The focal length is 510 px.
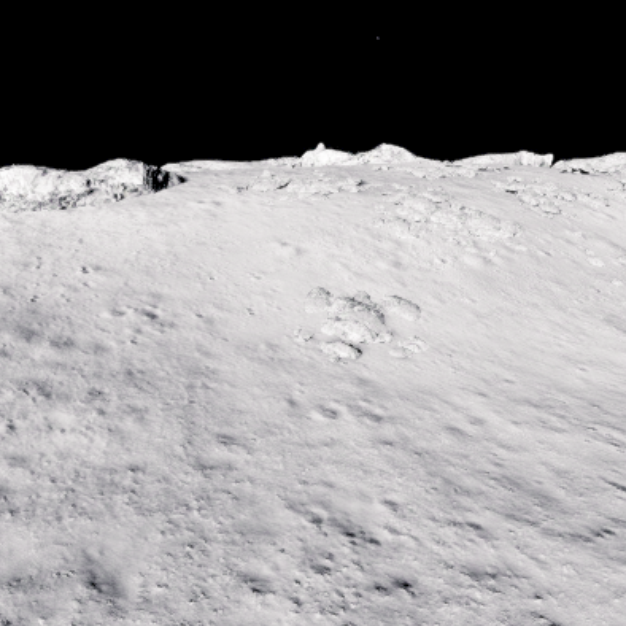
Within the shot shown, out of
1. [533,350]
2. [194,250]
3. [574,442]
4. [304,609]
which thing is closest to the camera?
[304,609]

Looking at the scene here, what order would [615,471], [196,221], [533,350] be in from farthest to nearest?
[196,221] → [533,350] → [615,471]

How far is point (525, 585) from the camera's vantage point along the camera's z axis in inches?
335

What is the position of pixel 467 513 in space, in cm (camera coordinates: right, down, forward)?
(306, 387, 1015)

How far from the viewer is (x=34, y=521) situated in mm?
9591

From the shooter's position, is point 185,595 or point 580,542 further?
point 580,542

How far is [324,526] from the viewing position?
383 inches

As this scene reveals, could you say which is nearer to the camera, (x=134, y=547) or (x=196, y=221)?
(x=134, y=547)

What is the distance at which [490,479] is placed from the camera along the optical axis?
1126 centimetres

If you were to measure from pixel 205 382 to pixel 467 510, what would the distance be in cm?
771

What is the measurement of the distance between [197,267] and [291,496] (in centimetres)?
1393

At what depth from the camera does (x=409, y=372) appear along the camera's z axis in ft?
52.1

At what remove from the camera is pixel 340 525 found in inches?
385

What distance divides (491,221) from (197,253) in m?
15.7

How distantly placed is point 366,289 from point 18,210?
21025mm

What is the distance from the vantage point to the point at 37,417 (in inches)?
496

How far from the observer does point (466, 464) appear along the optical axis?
1175cm

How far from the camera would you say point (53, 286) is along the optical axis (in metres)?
19.9

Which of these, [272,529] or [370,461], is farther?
[370,461]

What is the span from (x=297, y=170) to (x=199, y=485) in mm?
32938

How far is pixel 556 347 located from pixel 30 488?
16.2 meters

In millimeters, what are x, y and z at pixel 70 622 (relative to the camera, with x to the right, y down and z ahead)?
(-3273, 4176, 7779)

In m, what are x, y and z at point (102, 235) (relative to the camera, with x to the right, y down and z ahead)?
(-10.32, -3.97, 25.91)
